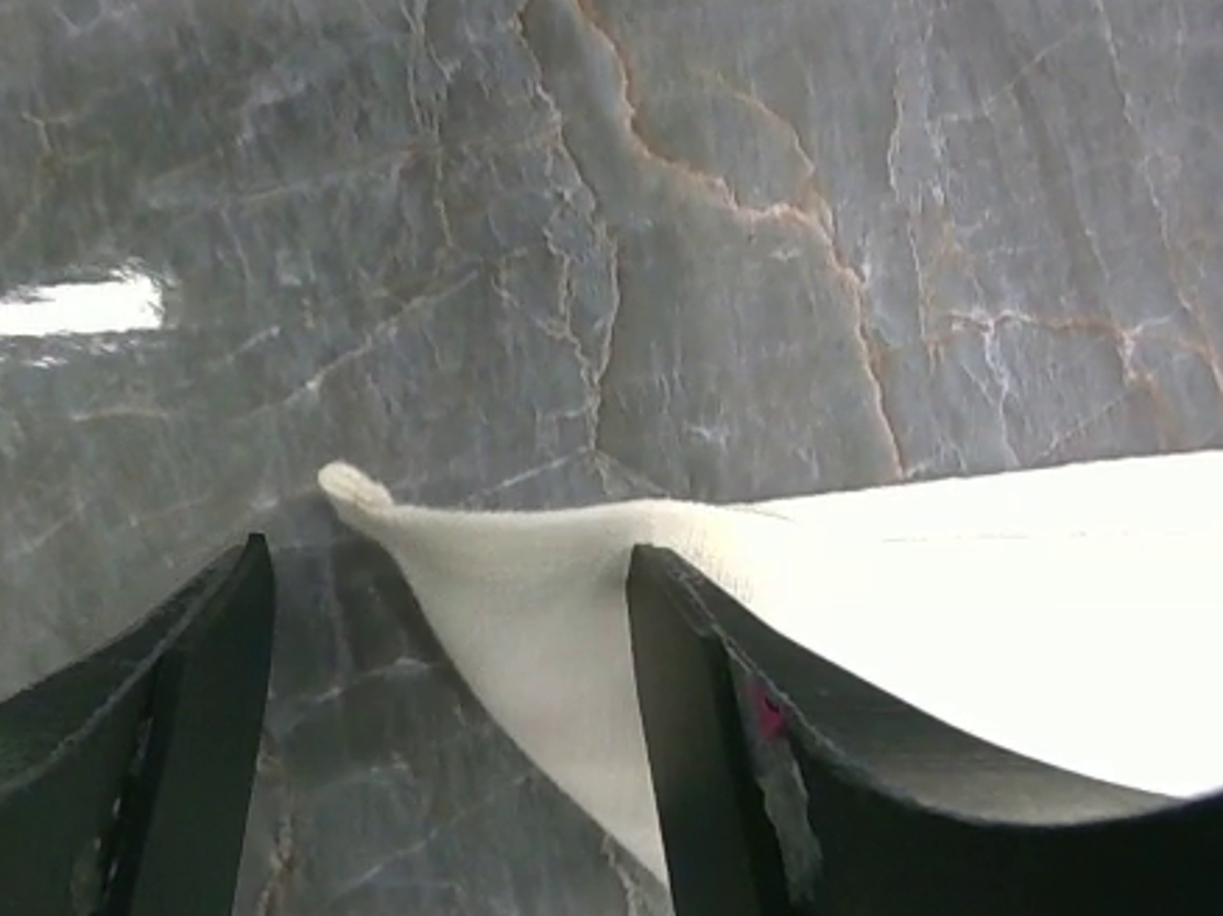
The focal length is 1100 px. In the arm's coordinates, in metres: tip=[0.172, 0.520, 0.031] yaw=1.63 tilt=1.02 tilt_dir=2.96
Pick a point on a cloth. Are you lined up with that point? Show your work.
Cloth: at (1143, 621)
Spot straight below the gripper: (419, 577)
Offset right in the image ~ 0.146 m
Offset up in the image ~ -0.012 m
Image right, in the arm's axes = (cos(yaw), sin(yaw)) = (cos(1.63), sin(1.63)) = (-0.059, 0.998)
Image up, in the arm's axes = (-sin(yaw), cos(yaw)) = (-0.998, -0.059)
Move = offset right * image right + offset up * image up = 0.146 * (-0.059, 0.998) + (-0.012) * (-0.998, -0.059) = (0.003, 0.146) m
Goal = tip + move = (0.172, 0.520) + (0.003, 0.146) = (0.175, 0.666) m
Length of the move = sqrt(0.003**2 + 0.146**2) = 0.146 m
Lined up (within 0.02 m)? 0.146 >= 0.02, so no
